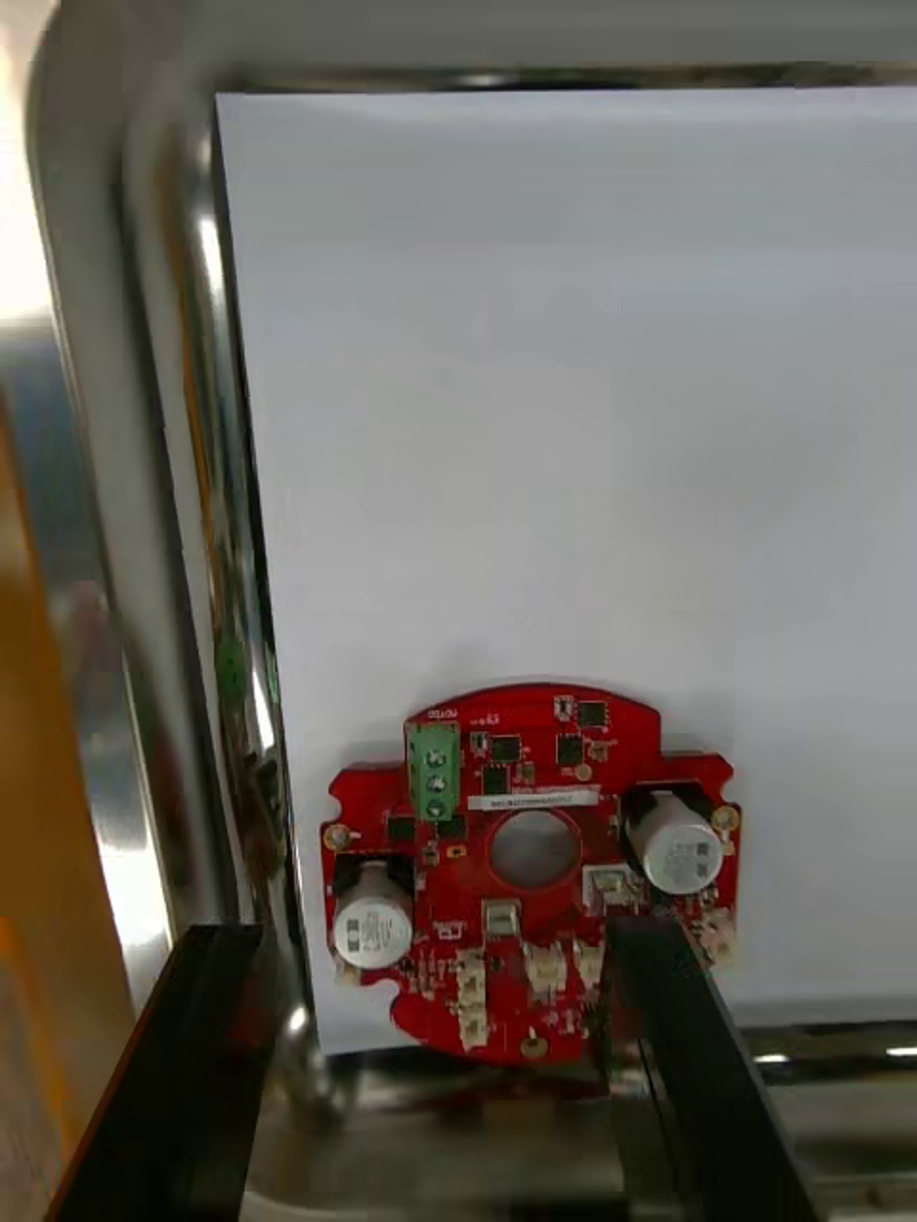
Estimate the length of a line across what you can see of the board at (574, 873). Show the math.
Physical span ≈ 9.1 cm
Edge pixels: (323, 873), (738, 873)
Span in the image = 738 - 323 = 415 px
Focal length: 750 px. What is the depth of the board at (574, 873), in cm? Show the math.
Depth = focal length * physical span / span in the image = 750 * 9.1 / 415 = 16.4 cm
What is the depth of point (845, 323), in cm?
13.6
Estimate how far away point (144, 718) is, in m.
0.130
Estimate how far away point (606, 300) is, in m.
0.132
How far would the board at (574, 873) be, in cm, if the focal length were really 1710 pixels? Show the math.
Depth = focal length * physical span / span in the image = 1710 * 9.1 / 415 = 37.5 cm
